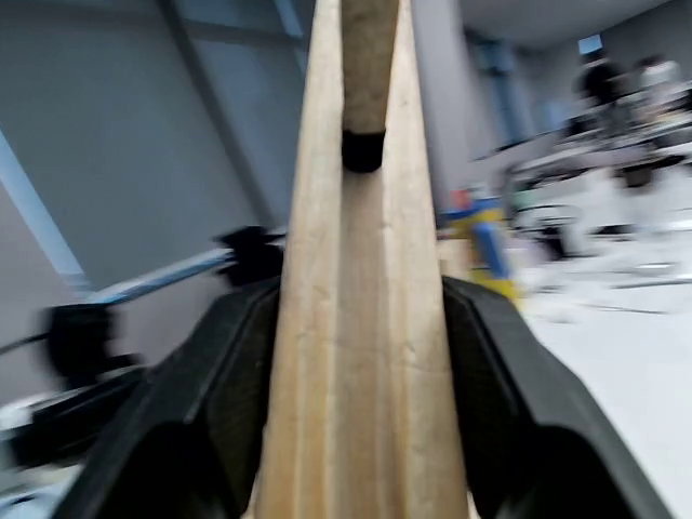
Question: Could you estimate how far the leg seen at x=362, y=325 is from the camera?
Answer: 7.5 centimeters

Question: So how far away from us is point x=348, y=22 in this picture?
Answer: 6.4 centimeters

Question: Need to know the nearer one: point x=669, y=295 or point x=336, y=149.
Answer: point x=336, y=149

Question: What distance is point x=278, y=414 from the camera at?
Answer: 6.7 centimeters

